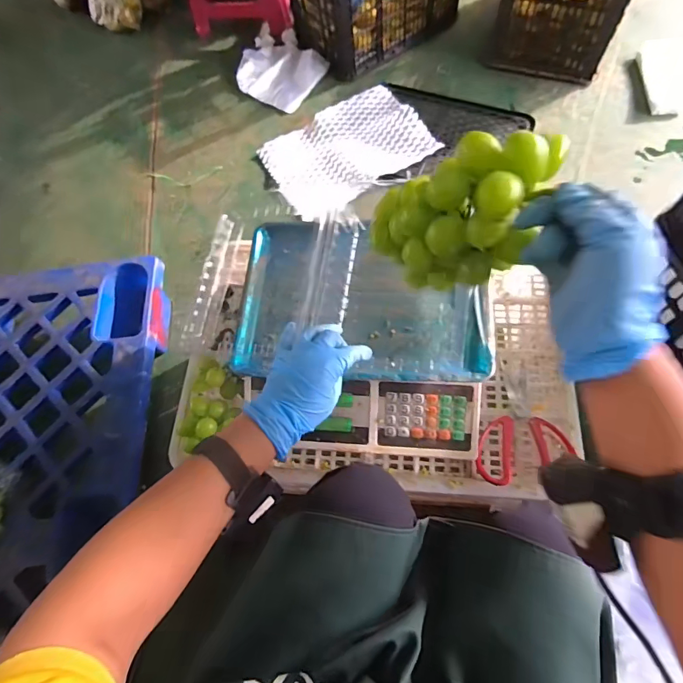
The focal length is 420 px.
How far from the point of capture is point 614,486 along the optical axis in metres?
0.247

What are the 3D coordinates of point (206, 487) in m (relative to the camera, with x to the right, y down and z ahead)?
(-0.111, 0.122, 0.351)

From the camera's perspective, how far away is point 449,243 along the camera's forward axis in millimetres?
334

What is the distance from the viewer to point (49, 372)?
0.924 m

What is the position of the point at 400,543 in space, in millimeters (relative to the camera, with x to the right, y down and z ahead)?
(63, 212, 433)

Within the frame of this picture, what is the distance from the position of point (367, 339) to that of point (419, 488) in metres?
0.218

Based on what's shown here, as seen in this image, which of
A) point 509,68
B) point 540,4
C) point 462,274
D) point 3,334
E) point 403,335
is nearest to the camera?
point 462,274

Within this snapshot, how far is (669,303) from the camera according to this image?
0.760 metres

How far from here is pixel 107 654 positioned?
0.942ft

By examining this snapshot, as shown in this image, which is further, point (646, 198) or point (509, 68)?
point (509, 68)

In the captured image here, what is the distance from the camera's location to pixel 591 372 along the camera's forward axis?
252 millimetres

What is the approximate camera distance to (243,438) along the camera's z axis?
0.408m

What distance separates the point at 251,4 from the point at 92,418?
1441 millimetres

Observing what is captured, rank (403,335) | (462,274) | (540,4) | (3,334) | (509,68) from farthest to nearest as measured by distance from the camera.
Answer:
(509,68), (540,4), (3,334), (403,335), (462,274)

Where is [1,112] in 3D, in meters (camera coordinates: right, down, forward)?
(-1.095, -0.740, 1.403)

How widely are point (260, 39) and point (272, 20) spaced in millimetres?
86

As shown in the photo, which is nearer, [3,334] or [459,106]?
[3,334]

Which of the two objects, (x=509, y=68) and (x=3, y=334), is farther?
(x=509, y=68)

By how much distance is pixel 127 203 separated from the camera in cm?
126.8

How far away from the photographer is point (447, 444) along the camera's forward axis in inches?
21.71

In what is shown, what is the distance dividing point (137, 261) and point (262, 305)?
558 millimetres

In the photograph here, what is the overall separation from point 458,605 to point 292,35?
5.627 feet

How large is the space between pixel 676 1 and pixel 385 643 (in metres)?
2.109
